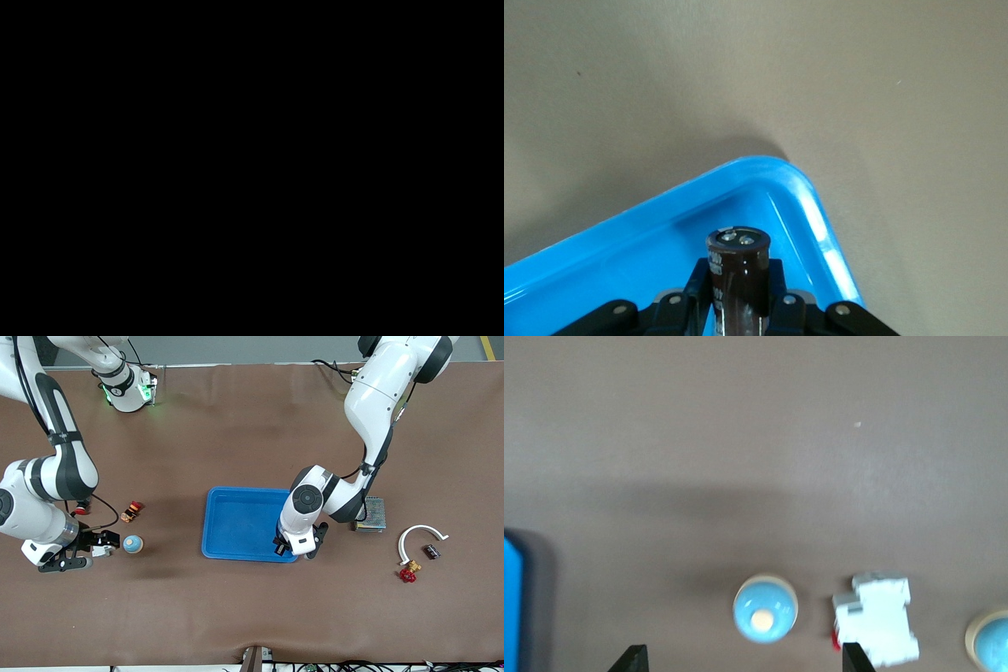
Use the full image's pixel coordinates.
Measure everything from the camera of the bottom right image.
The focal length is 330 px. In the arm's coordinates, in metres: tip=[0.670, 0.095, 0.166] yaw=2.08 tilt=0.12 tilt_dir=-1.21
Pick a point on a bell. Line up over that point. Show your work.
Bell: pixel (765, 609)
Where the gripper would land: (774, 571)
Offset right in the picture ~ -0.005 m
Offset up in the picture ~ -0.026 m
Picture right, in the arm's axes = (cos(yaw), sin(yaw)) = (cos(2.08), sin(2.08)) = (-0.487, 0.873)
Picture up, in the arm's axes = (-sin(yaw), cos(yaw)) = (-0.873, -0.487)
Move = offset right * picture right + offset up * picture up = -0.005 * (-0.487, 0.873) + (-0.026) * (-0.873, -0.487) = (0.025, 0.008) m
New position = tip + move = (0.670, 0.095) + (0.025, 0.008) = (0.695, 0.103) m
Length of the move = sqrt(0.025**2 + 0.008**2) = 0.026 m
Lined up to begin with (within 0.02 m)? 0.026 >= 0.02, so no
